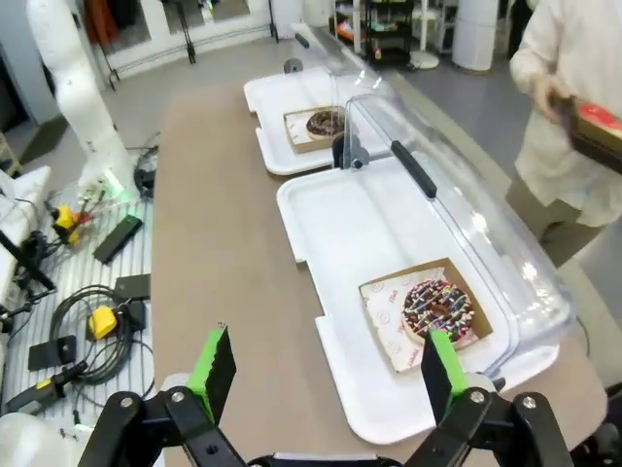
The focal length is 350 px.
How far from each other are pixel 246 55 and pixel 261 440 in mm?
3796

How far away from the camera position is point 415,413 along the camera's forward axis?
364 millimetres

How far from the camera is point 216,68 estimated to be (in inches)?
127.74

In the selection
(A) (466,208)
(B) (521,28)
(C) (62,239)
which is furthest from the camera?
(B) (521,28)

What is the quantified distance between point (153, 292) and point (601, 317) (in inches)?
71.77

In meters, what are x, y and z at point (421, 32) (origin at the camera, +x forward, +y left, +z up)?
(2.740, -1.008, 1.916)

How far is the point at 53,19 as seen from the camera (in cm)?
53.6

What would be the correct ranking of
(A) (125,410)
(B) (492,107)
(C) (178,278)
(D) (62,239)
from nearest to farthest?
(A) (125,410) → (C) (178,278) → (D) (62,239) → (B) (492,107)

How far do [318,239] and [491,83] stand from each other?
3.06 meters

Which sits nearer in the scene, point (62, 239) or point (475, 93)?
point (62, 239)

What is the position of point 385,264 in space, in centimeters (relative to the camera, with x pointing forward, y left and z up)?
(51.5, -10.9, -3.3)

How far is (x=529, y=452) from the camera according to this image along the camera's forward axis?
6.7 centimetres

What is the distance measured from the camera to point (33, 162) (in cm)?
258.9

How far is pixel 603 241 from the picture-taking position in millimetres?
1522

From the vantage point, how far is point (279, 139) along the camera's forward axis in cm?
74.9

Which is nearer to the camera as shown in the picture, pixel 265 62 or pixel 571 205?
pixel 571 205

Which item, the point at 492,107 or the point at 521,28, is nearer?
the point at 492,107

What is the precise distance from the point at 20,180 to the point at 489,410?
4.642 ft

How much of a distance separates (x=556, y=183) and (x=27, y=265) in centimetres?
109.0

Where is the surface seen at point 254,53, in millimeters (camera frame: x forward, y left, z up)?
(3414, 619, 2022)

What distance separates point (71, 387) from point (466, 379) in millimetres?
742

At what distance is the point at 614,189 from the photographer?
498mm

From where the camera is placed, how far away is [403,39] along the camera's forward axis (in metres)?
2.79
